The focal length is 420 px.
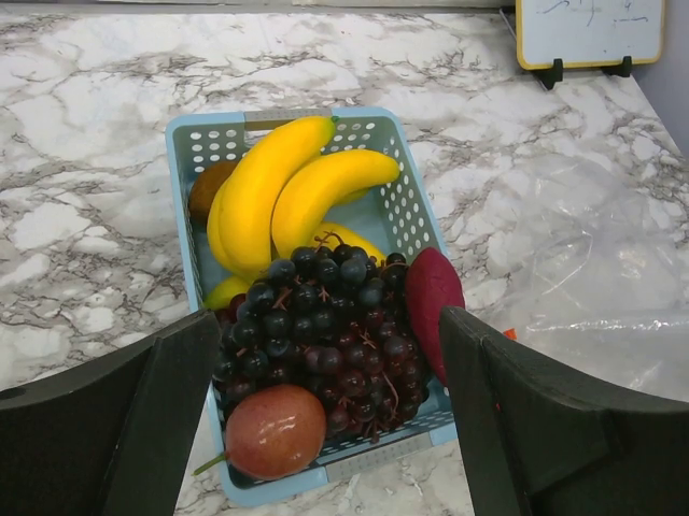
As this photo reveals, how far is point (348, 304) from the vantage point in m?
0.302

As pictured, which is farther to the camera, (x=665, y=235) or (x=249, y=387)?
(x=665, y=235)

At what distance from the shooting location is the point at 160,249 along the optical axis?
0.382 meters

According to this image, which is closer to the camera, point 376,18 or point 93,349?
point 93,349

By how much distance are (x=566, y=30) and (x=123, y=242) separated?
0.634m

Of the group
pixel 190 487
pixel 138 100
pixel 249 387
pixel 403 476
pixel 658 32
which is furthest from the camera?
pixel 658 32

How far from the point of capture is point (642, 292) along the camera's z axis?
51.6cm

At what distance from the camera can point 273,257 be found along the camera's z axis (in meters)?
0.315

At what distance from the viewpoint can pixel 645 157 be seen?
61.5cm

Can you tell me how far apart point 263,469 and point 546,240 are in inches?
16.30

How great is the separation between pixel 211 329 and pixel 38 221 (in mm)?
323

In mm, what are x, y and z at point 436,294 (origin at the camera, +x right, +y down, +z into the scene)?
(66, 23, 315)

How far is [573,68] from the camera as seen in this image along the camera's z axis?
64.7cm

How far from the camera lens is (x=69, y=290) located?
349mm

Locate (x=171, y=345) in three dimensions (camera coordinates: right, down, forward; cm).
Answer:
(-4.5, 2.1, 10.8)

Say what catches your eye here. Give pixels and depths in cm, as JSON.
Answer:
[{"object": "bananas", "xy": [285, 188], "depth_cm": 31.1}, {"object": "basket", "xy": [194, 134], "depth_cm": 35.3}]

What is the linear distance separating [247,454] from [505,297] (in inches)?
12.72

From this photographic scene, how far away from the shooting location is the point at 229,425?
0.845ft
